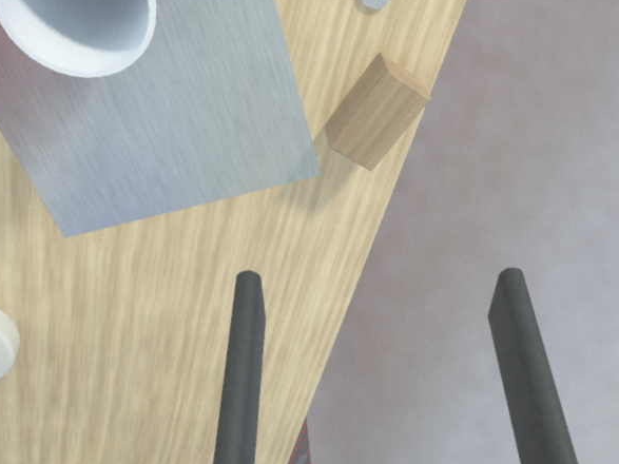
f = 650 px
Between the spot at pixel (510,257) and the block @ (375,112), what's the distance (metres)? 0.401 meters
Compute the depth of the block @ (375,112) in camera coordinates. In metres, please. 0.430 meters
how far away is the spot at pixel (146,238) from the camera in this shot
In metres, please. 0.517 meters
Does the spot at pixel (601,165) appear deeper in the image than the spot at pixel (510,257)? No
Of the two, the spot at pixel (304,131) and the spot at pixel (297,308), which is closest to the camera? The spot at pixel (304,131)
